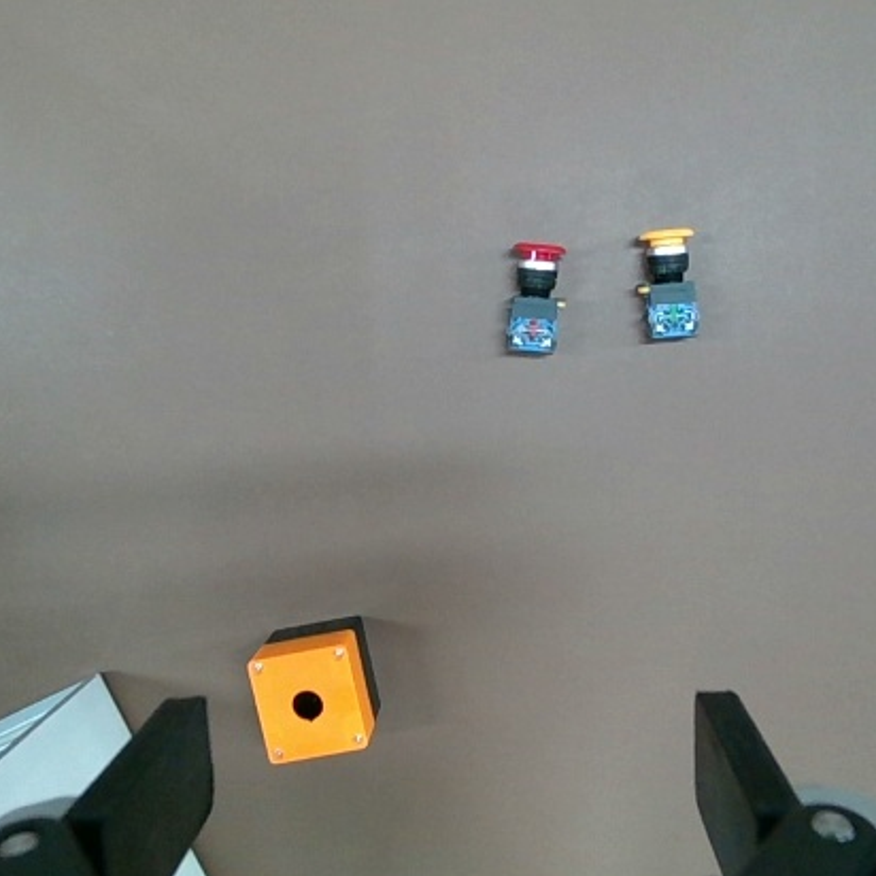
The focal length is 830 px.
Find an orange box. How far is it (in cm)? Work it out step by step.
Pixel: (317, 692)
Endpoints: (302, 635), (325, 756)
Size in the image = sqrt((325 - 302)^2 + (756 - 635)^2) = 123 px
Real size ≈ 8.6 cm
Distance = focal length * real size / size in the image = 830 * 8.6 / 123 = 58.0 cm
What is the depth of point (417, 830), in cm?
65.3
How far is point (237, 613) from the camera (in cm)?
63.5
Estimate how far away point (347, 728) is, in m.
0.577
